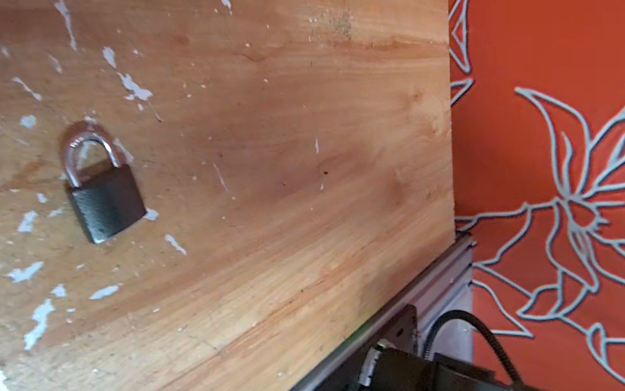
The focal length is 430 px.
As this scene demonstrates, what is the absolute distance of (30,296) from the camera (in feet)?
0.691

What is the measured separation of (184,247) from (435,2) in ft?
1.393

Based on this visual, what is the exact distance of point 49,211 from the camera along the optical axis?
0.214 metres

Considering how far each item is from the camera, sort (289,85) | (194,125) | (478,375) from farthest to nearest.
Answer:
(478,375) → (289,85) → (194,125)

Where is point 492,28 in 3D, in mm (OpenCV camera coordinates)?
(254, -221, 606)

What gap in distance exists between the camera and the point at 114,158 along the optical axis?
23.7 cm

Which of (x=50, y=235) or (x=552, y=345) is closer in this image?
(x=50, y=235)

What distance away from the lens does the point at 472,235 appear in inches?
27.44

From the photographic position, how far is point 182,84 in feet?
0.870

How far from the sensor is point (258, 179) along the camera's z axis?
0.320 m

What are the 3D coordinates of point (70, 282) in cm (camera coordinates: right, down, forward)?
(-12.5, 4.2, 22.4)

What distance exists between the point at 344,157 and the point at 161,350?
220mm

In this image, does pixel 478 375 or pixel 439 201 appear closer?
pixel 478 375

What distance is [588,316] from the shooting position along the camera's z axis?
615 mm

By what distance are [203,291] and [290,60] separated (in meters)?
0.174

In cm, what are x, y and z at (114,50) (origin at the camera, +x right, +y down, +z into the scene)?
(-10.6, -7.3, 23.2)

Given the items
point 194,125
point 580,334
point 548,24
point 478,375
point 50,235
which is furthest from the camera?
point 580,334

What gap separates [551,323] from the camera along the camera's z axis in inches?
25.60

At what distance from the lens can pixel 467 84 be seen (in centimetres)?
64.6

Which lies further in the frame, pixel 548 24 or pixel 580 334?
pixel 580 334

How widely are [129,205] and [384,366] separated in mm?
301

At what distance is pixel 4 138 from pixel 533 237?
64.7 cm

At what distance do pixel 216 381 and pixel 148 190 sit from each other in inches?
5.37
